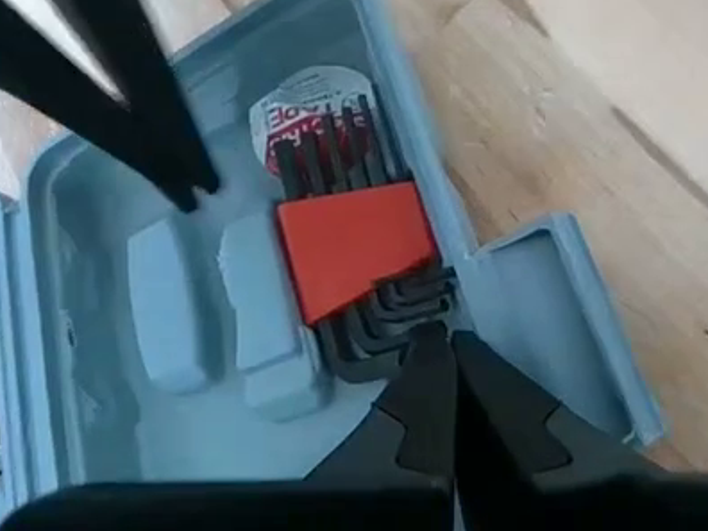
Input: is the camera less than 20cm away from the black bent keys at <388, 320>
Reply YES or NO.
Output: YES.
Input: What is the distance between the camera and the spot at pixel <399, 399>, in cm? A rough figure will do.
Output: 8
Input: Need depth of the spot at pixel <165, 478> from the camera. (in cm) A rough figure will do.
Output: 16
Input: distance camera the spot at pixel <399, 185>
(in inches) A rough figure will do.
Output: 5
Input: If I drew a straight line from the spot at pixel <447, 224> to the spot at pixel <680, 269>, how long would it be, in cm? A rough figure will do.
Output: 5
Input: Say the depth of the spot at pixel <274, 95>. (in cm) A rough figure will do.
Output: 15
